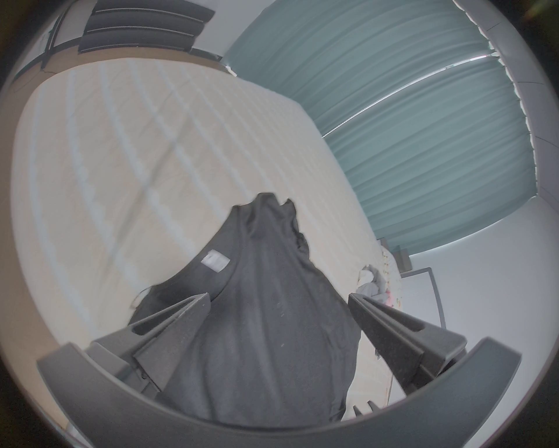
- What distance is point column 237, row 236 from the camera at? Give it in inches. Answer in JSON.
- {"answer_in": 9.3}
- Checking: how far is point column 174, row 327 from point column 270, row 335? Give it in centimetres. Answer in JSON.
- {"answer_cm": 21.6}
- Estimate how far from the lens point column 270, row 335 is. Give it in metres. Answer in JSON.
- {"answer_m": 0.216}
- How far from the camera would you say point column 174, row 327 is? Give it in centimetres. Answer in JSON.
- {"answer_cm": 5.3}
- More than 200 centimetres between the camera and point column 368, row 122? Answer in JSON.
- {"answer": false}
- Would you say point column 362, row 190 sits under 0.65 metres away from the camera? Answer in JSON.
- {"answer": false}
